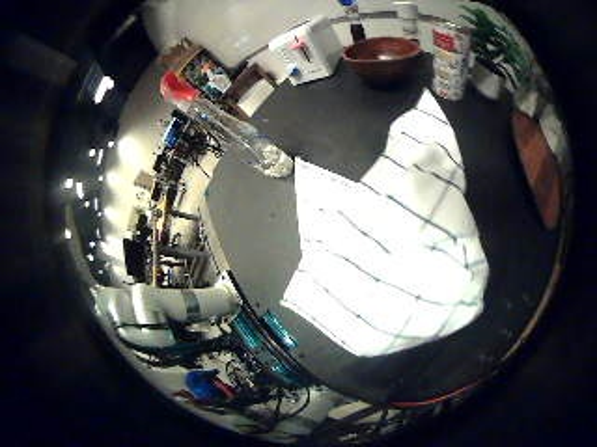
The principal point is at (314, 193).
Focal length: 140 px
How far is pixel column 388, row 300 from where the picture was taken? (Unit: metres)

approximately 0.126 m

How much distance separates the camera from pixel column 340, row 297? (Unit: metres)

approximately 0.160 m

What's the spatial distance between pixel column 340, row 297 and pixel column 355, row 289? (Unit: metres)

approximately 0.024 m

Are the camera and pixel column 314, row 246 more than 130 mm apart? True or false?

true

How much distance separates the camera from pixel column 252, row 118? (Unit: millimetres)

approximately 505 mm

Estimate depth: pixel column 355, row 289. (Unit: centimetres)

approximately 15.6 cm

